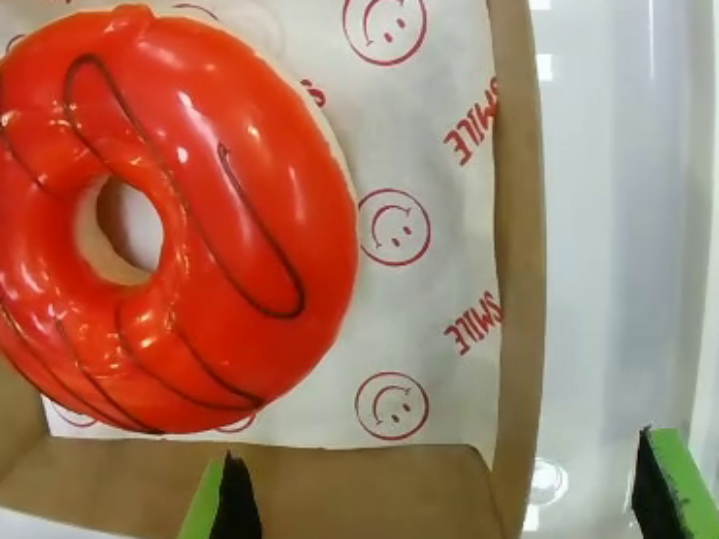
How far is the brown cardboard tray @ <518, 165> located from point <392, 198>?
They're about 3.1 cm apart.
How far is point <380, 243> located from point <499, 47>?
They're about 5.0 cm apart.
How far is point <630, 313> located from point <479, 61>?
They're about 6.4 cm apart.
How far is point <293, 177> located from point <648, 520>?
They're about 9.4 cm apart.
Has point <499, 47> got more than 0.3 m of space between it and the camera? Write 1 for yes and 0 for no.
0
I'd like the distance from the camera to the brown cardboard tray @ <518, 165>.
The brown cardboard tray @ <518, 165> sits about 13.0 cm away.
